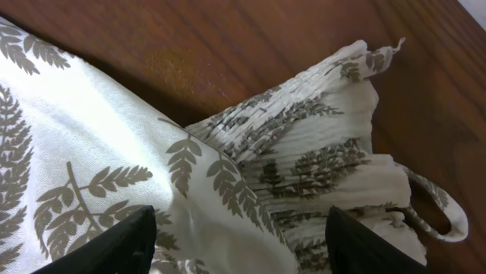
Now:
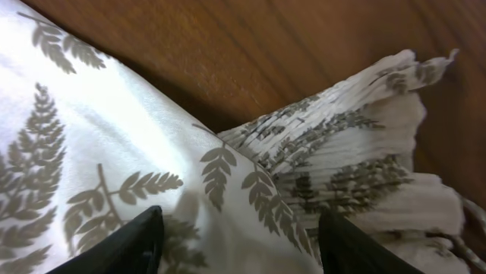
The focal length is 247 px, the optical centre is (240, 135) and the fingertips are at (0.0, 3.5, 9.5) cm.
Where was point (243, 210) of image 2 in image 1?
[208, 195]
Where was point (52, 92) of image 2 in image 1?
[16, 93]
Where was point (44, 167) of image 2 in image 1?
[11, 169]
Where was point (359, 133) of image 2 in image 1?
[320, 120]
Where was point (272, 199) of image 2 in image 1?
[236, 185]
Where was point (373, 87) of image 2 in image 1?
[329, 76]
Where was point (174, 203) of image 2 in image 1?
[143, 193]
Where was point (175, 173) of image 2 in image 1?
[144, 165]
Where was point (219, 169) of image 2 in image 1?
[184, 159]
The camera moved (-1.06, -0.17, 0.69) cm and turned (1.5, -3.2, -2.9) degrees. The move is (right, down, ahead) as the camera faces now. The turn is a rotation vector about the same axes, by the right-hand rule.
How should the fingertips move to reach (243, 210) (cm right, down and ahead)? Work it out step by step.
Match in image 1: (208, 195)
Lens distortion: small
Without the rotation = (208, 195) rotated by (-1.5, 3.2, 2.9) degrees = (219, 200)
Disparity in x = 219 - 243 = -24 px
Pixels from centre = 219 - 240 = -21 px
Depth = (focal length * move right - pixels from centre * move ahead) / disparity = (247 * (-1.06) - (-21) * 0.69) / (-24) = (-261.82 - (-14.49)) / (-24) = -247.33 / (-24) = 10.3 cm
Right of the camera = (x - centre x) * depth / focal length = (243 - 240) * 10.3 / 247 = 0.1 cm
Down from the camera = (y - centre y) * depth / focal length = (210 - 135) * 10.3 / 247 = 3.1 cm
Offset = (right, down, depth) - fingertips = (0.1, 3.1, 10.3) - (0.0, 3.5, 9.5) = (0.1, -0.4, 0.8) cm
Would closing now pinch that exact spot? maybe
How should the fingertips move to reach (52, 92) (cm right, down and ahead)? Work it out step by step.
Match in image 1: (16, 93)
Lens distortion: small
Without the rotation = (16, 93) rotated by (-1.5, 3.2, 2.9) degrees = (43, 91)
Disparity in x = 43 - 52 = -9 px, too small to triangulate
Estimated depth: about 13.2 cm
Right of the camera: about -10.2 cm
Down from the camera: about -2.3 cm
Offset = (right, down, depth) - fingertips = (-10.2, -2.3, 13.2) - (0.0, 3.5, 9.5) = (-10.2, -5.8, 3.7) cm
Would closing now pinch that exact spot? no
